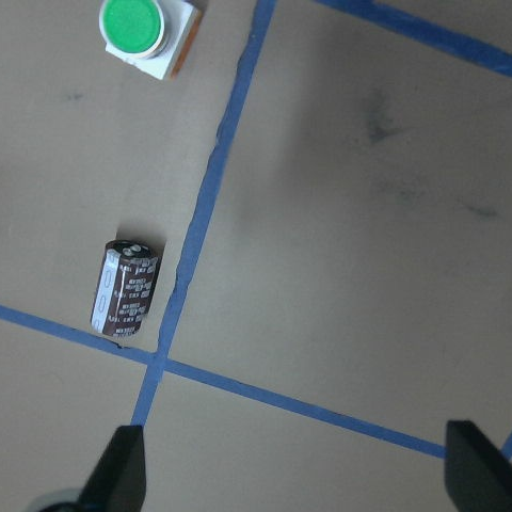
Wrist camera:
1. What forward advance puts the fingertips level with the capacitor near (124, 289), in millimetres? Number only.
118
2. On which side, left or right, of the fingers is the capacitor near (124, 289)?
left
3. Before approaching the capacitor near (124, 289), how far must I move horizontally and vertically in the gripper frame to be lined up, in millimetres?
84 to the left; 28 up
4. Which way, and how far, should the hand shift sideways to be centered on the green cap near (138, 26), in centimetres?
5.9 to the left
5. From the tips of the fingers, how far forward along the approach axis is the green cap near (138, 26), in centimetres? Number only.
5.5
